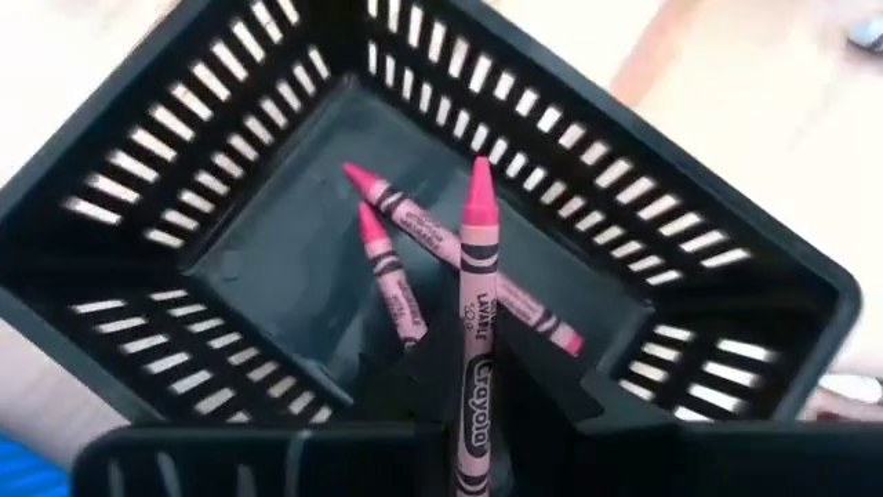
### Along the gripper's forward direction, how far do the fingertips have left to the black tray near (209, 153)? No need to be exact. Say it as you would aloud.
three centimetres

### Measure the sideways offset of the black tray near (209, 153) from the jaws. No need to be exact. Say it as you would aloud.
seven centimetres left

### To aim the TCP right at the black tray near (209, 153), is that up or down in the image?
up

